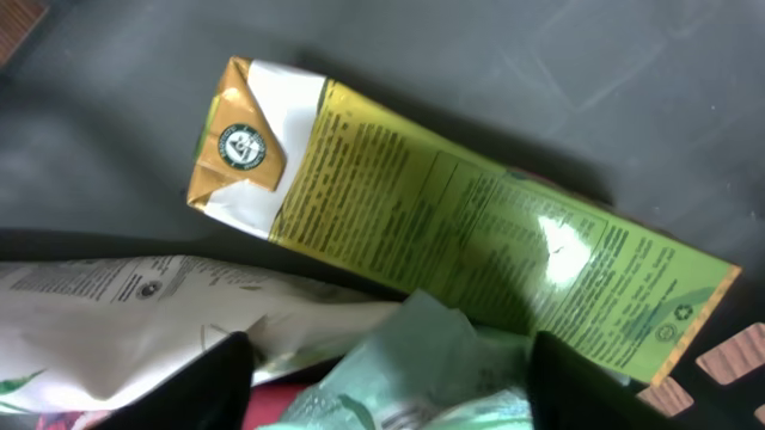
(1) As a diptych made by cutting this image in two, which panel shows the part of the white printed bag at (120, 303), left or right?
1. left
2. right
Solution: 1
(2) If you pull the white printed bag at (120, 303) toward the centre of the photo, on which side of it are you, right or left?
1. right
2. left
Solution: 1
